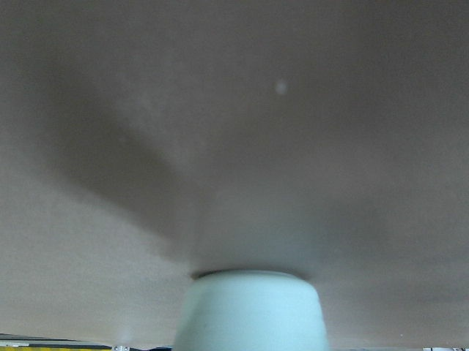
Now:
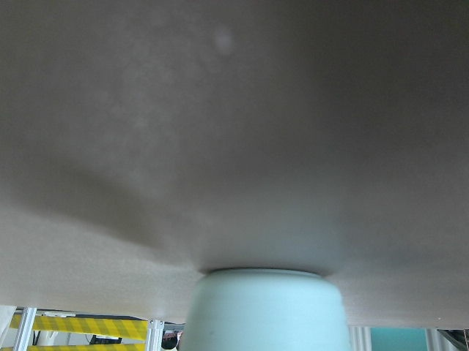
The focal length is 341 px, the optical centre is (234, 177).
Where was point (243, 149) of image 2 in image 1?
[267, 155]
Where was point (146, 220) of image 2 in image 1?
[169, 216]
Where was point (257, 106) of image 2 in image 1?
[285, 125]
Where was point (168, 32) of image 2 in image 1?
[244, 79]
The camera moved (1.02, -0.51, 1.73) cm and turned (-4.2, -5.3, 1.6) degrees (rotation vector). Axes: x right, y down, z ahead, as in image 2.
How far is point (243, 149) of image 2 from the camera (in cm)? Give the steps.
Match in image 1: (267, 155)
Lens distortion: small
With the camera's turn undone = (267, 155) rotated by (4.2, 5.3, -1.6) degrees = (299, 128)
Parallax in x = 299 - 243 = 56 px
Pixels from centre = 299 - 234 = 65 px
Depth = (focal length * move right - pixels from centre * move ahead) / parallax = (341 * 1.02 - 65 * 1.73) / 56 = (347.82 - 112.45) / 56 = 235.37 / 56 = 4.2 cm
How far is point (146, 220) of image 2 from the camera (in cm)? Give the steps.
Match in image 1: (169, 216)
Lens distortion: small
With the camera's turn undone = (169, 216) rotated by (4.2, 5.3, -1.6) degrees = (202, 192)
Parallax in x = 202 - 146 = 56 px
Pixels from centre = 202 - 234 = -32 px
Depth = (focal length * move right - pixels from centre * move ahead) / parallax = (341 * 1.02 - (-32) * 1.73) / 56 = (347.82 - (-55.36)) / 56 = 403.18 / 56 = 7.2 cm
